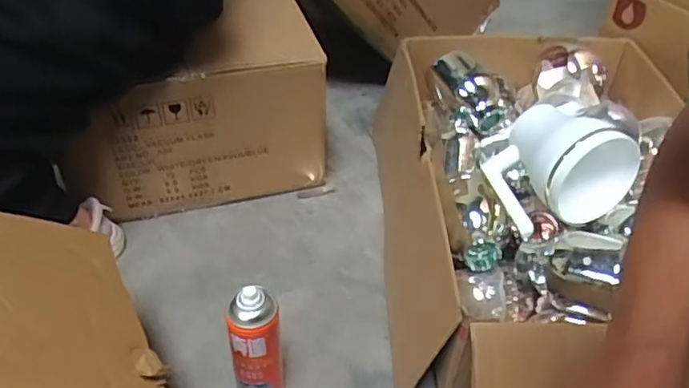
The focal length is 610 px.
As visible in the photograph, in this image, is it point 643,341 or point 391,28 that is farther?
point 391,28

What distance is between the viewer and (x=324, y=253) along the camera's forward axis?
1038 millimetres

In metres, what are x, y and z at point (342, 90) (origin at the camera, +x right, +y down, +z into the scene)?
(-0.004, -0.223, 1.320)

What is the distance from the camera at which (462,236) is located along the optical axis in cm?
84.7

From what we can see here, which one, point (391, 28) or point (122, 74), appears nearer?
point (122, 74)

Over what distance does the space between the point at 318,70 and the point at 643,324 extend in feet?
2.455

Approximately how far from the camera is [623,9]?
3.766ft

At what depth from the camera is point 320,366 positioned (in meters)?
0.884

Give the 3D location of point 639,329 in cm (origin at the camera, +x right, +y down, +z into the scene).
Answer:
(14.9, 6.8, 30.9)

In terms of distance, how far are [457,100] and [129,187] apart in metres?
0.566

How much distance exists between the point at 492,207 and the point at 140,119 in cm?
54.6

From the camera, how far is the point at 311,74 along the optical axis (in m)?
0.979

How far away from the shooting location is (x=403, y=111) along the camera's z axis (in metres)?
1.095

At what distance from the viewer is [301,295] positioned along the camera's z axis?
96.1cm

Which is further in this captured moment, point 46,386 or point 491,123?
point 491,123

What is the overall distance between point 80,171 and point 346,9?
54.7 cm

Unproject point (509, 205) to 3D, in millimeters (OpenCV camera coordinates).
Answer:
(228, 16, 846)

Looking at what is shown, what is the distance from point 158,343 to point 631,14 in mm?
1013

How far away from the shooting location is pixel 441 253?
1.039 metres

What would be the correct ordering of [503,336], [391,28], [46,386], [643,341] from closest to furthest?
[643,341] < [46,386] < [503,336] < [391,28]

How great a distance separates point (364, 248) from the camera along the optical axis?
104.3 cm

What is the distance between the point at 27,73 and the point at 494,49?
0.773 metres

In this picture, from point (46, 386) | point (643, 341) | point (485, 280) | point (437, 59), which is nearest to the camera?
point (643, 341)
